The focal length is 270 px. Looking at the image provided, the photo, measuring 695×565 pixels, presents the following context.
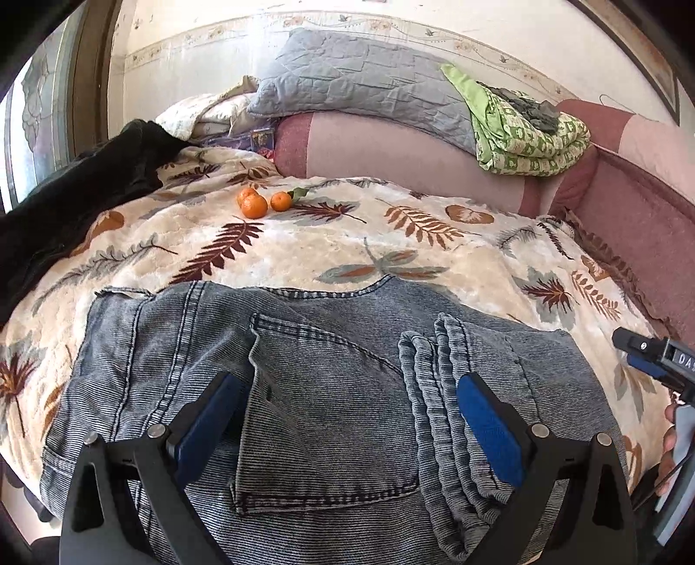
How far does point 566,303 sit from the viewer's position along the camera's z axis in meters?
0.292

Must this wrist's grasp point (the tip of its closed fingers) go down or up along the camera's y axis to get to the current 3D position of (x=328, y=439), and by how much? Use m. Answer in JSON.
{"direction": "down", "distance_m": 0.037}

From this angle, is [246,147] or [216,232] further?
[246,147]

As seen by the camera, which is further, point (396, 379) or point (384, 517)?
point (396, 379)

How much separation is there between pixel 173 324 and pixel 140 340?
28 millimetres

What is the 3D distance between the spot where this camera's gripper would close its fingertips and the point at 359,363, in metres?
0.034

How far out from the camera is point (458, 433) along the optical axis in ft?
0.433

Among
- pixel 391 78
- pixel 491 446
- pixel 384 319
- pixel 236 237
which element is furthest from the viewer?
pixel 391 78

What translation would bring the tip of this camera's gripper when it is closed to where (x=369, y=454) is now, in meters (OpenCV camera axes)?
(0.012, 0.048, -0.006)

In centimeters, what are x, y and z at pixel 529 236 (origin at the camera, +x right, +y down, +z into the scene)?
(39.7, -13.7, 46.9)

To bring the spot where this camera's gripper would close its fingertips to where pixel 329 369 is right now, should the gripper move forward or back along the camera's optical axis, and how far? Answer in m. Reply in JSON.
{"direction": "forward", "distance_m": 0.023}

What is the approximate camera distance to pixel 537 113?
1.519 ft

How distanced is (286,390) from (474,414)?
0.315 feet

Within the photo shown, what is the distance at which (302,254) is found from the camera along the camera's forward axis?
0.301 m

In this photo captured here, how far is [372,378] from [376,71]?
2.322 feet

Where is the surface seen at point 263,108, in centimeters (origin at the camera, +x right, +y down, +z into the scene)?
(-20.9, -48.2, 52.3)

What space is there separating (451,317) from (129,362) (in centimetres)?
23.3

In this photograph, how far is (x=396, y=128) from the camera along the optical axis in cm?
56.8

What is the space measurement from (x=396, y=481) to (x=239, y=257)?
26.5 cm

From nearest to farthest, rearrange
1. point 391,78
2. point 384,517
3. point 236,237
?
point 384,517
point 236,237
point 391,78

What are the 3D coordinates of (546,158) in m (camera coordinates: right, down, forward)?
(0.572, -0.402, 0.521)

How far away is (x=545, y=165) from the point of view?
1.718 feet

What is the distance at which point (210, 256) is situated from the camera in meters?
0.276

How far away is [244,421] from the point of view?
0.104m

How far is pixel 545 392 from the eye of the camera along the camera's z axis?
5.93 inches

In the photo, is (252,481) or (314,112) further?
(314,112)

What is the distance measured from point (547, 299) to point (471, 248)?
0.140 m
